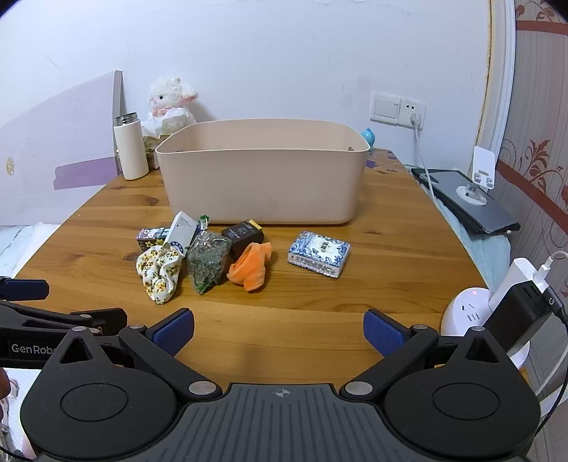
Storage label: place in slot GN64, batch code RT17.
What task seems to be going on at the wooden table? Small items such as cloths and little boxes seem to be getting sorted or put into a bin.
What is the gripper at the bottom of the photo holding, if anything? The gripper is not holding anything.
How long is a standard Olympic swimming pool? A standard Olympic swimming pool is 50 metres long.
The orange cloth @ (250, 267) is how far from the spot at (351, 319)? 12.0 centimetres.
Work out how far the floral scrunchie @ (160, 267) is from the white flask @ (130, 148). 39.0 centimetres.
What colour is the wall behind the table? White
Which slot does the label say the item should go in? The item should go in slot GN64.
